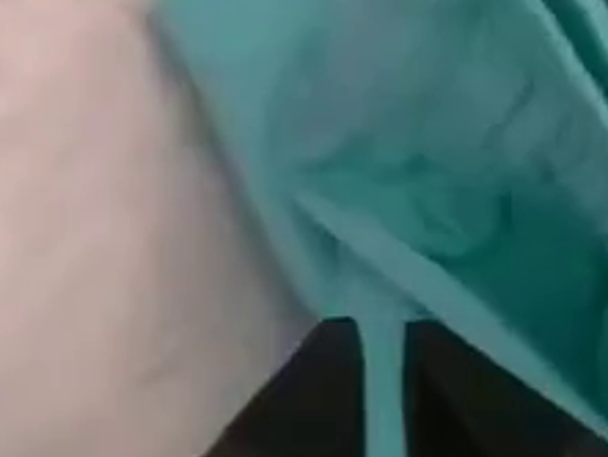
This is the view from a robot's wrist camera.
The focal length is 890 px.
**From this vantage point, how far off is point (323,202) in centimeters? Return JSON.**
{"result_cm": 18.4}

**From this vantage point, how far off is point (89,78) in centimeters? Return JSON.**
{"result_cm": 19.0}

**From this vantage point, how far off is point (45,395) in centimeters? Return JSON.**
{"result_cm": 17.4}

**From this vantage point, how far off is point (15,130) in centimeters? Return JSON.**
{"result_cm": 18.0}

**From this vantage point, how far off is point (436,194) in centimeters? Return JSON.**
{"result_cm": 18.1}

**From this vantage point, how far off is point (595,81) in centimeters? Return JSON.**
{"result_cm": 15.7}

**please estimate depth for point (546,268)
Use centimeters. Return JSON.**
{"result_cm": 17.4}

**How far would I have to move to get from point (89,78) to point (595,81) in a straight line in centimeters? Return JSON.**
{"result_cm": 10.3}

